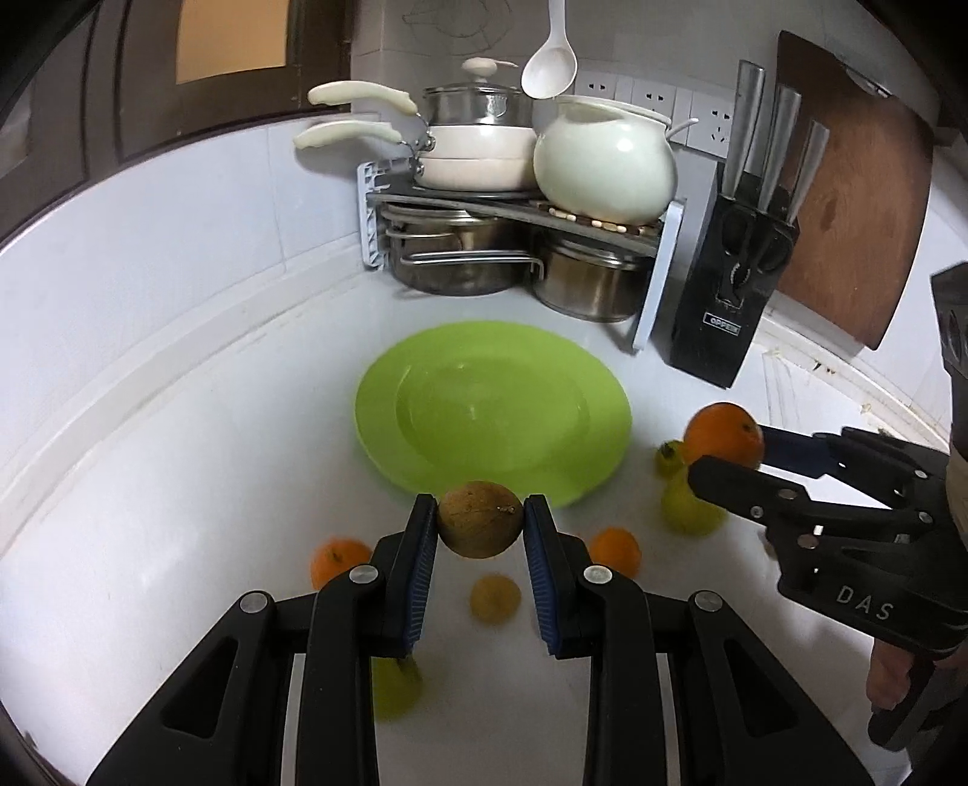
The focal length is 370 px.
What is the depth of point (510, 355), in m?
0.35
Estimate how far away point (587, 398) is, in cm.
30.7
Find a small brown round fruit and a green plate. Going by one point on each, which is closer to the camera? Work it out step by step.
Small brown round fruit: pixel (478, 517), depth ~ 10.5 cm
Green plate: pixel (509, 405), depth ~ 30.7 cm
Depths: 10.5 < 30.7
Closer: small brown round fruit
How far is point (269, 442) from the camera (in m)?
0.27
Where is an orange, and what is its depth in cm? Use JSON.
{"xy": [720, 429], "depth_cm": 13.4}
